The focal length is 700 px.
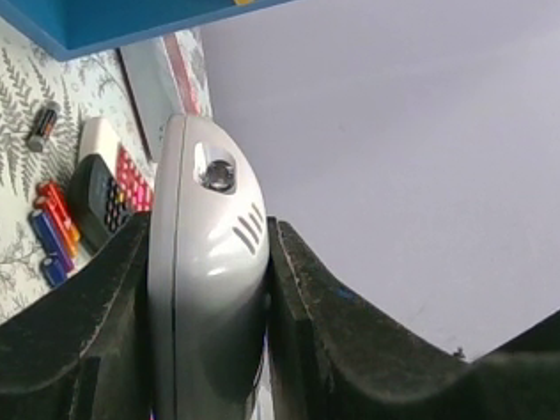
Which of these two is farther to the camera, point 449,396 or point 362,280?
point 362,280

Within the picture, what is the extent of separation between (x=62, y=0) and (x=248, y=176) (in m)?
0.38

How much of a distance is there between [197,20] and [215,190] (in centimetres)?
34.5

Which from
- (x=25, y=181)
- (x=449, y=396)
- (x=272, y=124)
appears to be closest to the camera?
(x=449, y=396)

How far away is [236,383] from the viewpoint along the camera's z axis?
0.405ft

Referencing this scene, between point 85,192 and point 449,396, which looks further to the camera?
point 85,192

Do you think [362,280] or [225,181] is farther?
[362,280]

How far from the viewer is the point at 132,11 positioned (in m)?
0.44

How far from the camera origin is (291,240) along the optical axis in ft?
0.42

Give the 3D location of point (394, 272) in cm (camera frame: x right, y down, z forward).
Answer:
(13.3, 7.2, 84.6)

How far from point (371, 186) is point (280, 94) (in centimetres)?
16.9

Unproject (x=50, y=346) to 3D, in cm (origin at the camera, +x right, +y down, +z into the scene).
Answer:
(-2.7, 1.6, 8.0)

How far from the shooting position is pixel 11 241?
36.5 cm

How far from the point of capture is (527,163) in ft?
2.73

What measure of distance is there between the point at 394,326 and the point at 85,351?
39mm

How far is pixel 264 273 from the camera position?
0.386ft

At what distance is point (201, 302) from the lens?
0.356 feet

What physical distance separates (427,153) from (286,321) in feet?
2.58

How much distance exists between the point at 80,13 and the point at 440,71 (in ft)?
1.75

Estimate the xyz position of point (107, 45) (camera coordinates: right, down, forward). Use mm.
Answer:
(-116, -110, 451)

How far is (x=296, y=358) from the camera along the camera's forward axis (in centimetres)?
8.4

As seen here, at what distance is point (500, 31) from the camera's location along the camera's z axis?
2.821 ft

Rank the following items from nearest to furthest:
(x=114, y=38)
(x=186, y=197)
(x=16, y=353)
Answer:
(x=16, y=353) → (x=186, y=197) → (x=114, y=38)
